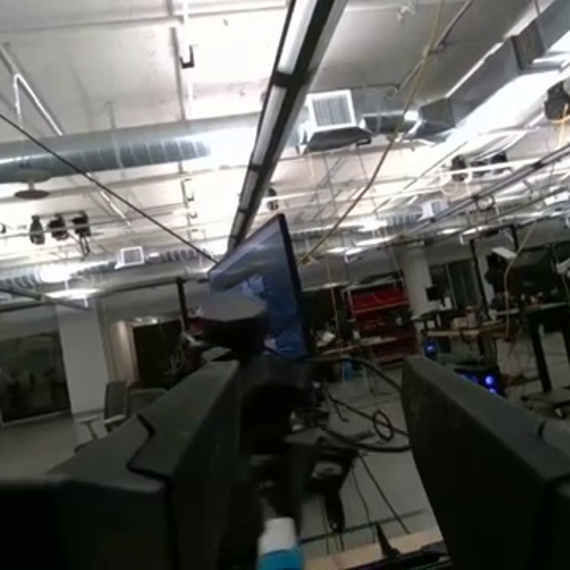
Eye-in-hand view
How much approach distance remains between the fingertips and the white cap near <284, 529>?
20.2 centimetres.
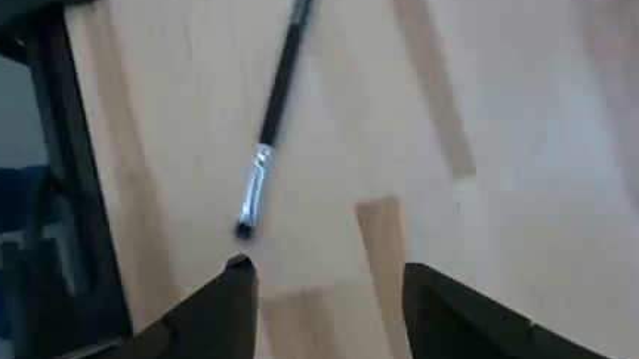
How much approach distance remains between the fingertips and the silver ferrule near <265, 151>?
7.6 centimetres.
